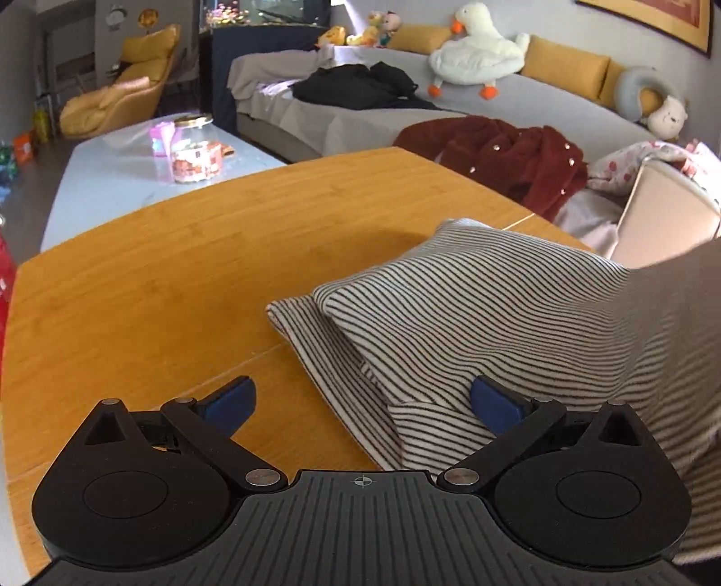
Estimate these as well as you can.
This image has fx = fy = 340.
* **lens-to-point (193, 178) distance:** 0.636 metres.
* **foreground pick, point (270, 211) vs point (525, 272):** Point (525, 272).
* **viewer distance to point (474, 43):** 1.263 metres.
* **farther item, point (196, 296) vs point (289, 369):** Point (196, 296).
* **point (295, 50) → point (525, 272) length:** 2.586 metres.
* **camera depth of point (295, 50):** 1.952 metres.
